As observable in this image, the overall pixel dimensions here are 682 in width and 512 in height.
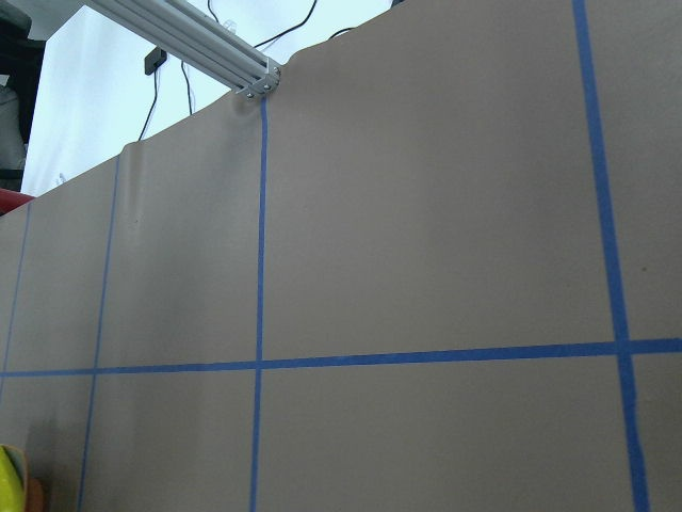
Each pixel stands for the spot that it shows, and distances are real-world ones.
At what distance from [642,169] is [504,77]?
0.158 meters

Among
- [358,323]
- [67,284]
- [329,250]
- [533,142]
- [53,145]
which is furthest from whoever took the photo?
[53,145]

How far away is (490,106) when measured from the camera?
478 millimetres

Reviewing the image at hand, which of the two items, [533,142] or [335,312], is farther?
[335,312]

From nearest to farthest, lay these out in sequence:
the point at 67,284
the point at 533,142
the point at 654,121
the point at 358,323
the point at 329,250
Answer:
the point at 654,121 < the point at 533,142 < the point at 358,323 < the point at 329,250 < the point at 67,284

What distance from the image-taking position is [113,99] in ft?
4.040

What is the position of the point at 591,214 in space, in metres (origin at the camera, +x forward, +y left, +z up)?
(0.403, -0.206, 0.032)

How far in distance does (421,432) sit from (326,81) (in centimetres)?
42.9

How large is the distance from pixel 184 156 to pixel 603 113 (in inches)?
23.59

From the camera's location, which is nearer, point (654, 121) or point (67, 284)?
point (654, 121)

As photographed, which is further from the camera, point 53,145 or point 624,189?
point 53,145

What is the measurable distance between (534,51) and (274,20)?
0.570 metres

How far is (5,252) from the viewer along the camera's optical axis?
1.157 meters

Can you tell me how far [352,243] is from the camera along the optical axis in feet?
1.791

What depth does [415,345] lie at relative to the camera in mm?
474

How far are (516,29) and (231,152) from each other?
0.409 metres

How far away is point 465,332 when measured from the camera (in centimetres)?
44.7

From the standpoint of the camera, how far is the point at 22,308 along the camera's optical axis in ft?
3.389

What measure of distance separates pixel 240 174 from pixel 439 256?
33.6 centimetres

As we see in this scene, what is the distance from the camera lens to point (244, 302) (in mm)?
630

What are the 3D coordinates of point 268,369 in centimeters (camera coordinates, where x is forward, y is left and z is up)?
(58.2, 8.7, -13.7)

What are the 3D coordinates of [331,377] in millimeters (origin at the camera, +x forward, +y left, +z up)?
(525, 10, -131)

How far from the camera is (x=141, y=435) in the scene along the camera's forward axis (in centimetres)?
70.1
